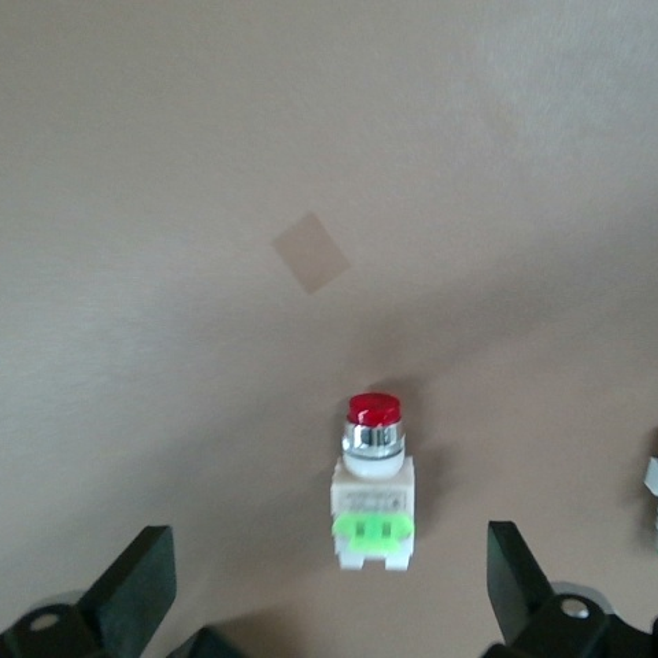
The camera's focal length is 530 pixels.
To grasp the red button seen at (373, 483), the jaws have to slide right.
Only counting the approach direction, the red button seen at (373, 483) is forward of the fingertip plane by 0.072 m.
